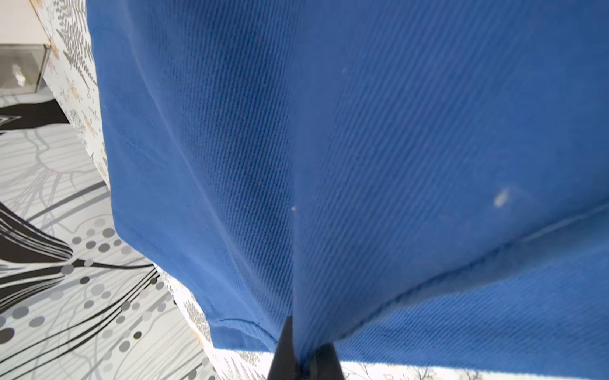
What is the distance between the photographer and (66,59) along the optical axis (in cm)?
26.0

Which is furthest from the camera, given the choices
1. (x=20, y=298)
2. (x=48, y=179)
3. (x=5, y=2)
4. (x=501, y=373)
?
(x=48, y=179)

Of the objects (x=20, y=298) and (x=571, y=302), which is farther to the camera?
(x=20, y=298)

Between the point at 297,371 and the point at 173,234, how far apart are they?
168 mm

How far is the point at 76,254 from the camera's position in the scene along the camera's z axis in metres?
0.346

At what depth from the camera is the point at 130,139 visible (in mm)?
177

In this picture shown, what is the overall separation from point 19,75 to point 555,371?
509mm

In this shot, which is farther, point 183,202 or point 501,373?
point 183,202

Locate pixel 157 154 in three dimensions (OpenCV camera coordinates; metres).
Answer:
(-0.098, -0.022, 0.163)

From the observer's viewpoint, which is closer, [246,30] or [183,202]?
[246,30]

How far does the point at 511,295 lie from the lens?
0.083 meters

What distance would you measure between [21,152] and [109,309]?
23.6 centimetres

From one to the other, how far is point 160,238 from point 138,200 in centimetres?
3.6

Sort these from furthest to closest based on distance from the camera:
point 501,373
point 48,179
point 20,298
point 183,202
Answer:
point 48,179 → point 20,298 → point 183,202 → point 501,373

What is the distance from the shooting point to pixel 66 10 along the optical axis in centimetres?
21.9

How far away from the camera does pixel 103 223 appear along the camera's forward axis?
37.5 centimetres

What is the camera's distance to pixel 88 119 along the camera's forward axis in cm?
29.1

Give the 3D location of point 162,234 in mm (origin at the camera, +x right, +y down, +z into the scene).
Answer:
(-121, 36, 211)

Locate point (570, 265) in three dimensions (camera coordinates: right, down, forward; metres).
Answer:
(0.074, 0.020, 0.071)

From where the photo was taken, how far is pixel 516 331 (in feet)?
0.287

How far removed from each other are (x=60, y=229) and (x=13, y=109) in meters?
0.170

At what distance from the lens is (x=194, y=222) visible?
173mm
